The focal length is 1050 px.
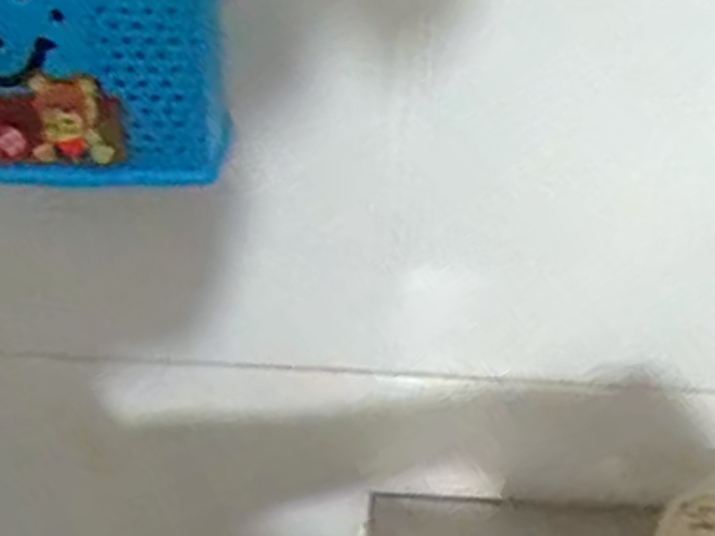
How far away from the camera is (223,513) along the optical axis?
2.379 feet

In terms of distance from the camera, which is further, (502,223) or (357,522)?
(357,522)

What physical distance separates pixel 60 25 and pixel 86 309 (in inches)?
8.74

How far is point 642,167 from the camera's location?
56.0 cm

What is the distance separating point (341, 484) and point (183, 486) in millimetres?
107

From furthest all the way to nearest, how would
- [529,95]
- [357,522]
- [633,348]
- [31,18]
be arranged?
[357,522], [633,348], [529,95], [31,18]

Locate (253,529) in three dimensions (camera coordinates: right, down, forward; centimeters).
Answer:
(-7.2, 18.2, 73.2)

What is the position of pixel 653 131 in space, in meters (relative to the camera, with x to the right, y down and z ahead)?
(0.152, -0.070, 0.543)

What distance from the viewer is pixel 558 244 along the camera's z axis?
0.597 meters

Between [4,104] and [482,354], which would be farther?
[482,354]

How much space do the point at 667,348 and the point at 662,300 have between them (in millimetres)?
37

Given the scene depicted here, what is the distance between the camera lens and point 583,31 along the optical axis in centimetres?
49.5

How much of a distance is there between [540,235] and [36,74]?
289 mm

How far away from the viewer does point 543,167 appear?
1.827 feet

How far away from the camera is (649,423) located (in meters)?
0.677

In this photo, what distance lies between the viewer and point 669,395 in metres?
0.662

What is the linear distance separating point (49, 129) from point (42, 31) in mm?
46

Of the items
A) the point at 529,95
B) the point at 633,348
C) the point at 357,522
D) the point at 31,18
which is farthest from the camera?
the point at 357,522

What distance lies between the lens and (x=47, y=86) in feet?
1.465

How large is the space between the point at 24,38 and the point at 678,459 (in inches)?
19.15

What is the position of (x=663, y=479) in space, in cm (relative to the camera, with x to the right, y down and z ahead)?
(20.3, 14.0, 70.5)

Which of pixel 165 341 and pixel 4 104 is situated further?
pixel 165 341

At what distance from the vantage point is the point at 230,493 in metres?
0.716
